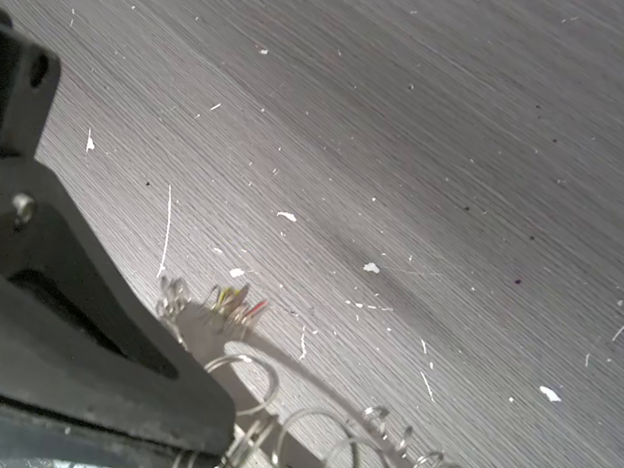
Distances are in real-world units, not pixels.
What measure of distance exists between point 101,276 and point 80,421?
0.114ft

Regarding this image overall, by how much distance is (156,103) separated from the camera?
1.278 feet

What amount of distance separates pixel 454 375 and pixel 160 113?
0.314 meters

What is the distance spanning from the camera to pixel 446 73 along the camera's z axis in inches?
14.85

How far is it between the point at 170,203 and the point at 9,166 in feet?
0.948

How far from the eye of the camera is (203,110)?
0.385 meters

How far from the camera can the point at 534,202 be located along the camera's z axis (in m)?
0.360

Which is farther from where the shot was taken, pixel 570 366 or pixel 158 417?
pixel 570 366

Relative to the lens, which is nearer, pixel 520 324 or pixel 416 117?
pixel 520 324

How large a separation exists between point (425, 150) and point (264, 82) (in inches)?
5.47

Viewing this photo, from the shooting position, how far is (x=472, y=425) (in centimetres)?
34.0

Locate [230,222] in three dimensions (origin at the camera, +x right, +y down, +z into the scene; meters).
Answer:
(-0.071, -0.009, 0.370)

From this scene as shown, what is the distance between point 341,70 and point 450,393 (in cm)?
24.6

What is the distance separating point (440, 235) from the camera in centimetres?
36.0

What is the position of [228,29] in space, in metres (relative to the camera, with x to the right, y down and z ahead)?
(-0.077, -0.169, 0.394)

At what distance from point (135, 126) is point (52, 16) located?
15.4 centimetres

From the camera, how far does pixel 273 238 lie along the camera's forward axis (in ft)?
1.200

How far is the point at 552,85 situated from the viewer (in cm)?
37.1

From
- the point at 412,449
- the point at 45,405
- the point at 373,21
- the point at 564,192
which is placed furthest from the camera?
the point at 373,21

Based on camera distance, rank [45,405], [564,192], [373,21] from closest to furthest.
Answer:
1. [45,405]
2. [564,192]
3. [373,21]

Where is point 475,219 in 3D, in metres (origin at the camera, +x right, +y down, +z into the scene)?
(0.109, -0.007, 0.361)

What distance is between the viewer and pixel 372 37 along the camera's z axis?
1.261 feet

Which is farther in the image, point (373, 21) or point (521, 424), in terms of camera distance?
point (373, 21)
